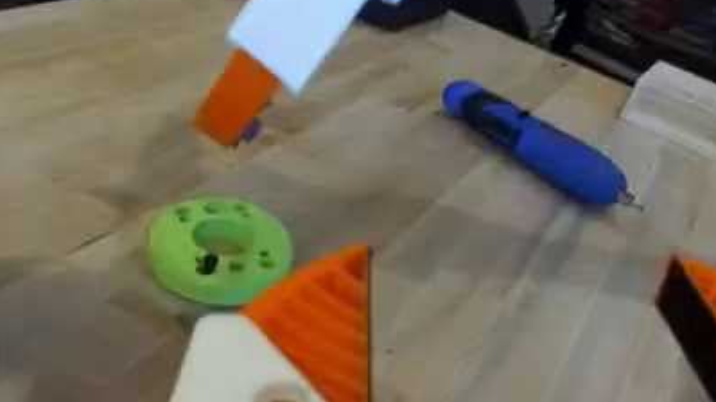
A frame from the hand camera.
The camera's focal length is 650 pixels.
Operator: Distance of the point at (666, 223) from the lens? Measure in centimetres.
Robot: approximately 60.6 cm
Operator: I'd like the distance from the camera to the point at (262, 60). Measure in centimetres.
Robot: approximately 28.5 cm
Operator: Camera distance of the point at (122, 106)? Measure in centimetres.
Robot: approximately 55.3 cm
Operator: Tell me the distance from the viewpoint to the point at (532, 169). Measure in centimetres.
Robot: approximately 62.9 cm
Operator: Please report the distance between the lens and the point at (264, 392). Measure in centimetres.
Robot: approximately 10.9 cm
